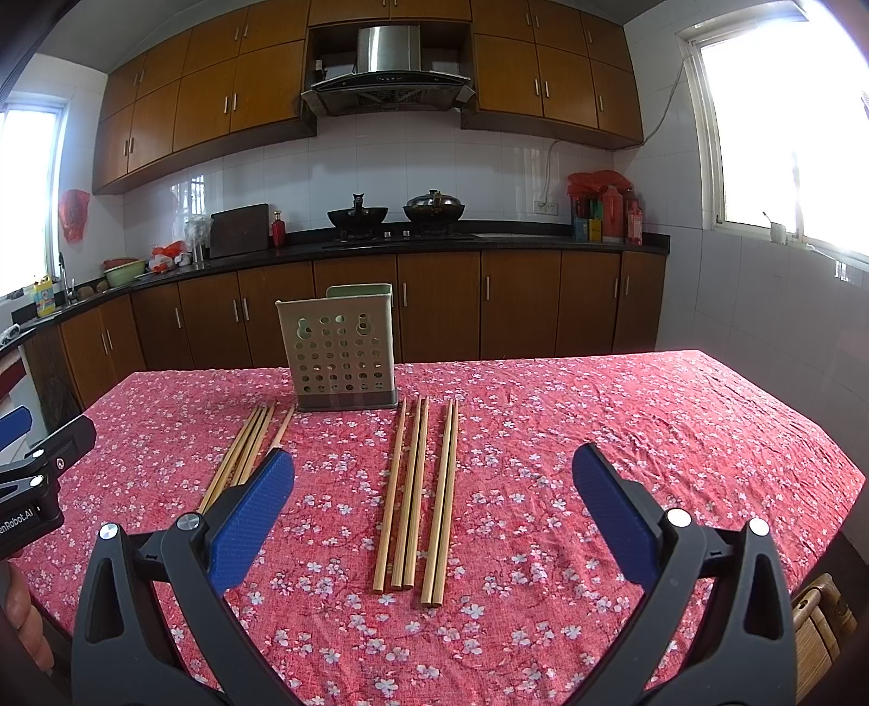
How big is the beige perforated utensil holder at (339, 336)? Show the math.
Real size ≈ 15.7 cm
Opposite edges: (333, 286), (339, 409)
Size in pixels = √((339 - 333)² + (409 - 286)²) = 123 px
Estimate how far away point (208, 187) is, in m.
1.658
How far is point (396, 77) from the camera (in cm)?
123.0
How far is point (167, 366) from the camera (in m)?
1.465
